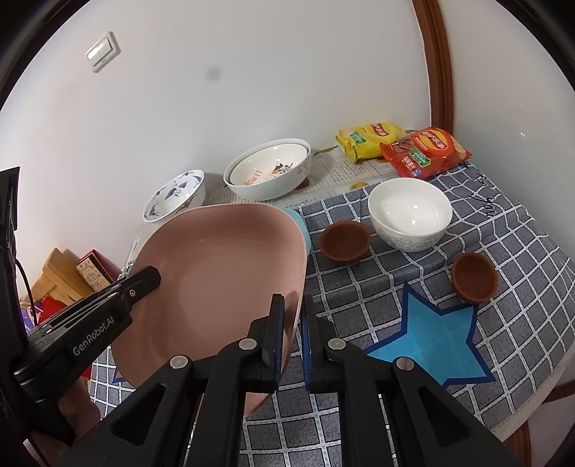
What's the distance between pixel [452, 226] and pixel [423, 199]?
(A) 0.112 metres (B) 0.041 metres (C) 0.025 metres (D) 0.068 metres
D
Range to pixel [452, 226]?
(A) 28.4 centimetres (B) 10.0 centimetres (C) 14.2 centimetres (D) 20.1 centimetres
A
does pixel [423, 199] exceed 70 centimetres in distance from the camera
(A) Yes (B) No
B
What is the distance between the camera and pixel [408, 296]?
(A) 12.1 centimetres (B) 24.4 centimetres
B
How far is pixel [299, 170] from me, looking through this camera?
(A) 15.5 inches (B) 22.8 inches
A
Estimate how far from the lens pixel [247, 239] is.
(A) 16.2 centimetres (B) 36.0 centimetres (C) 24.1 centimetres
A
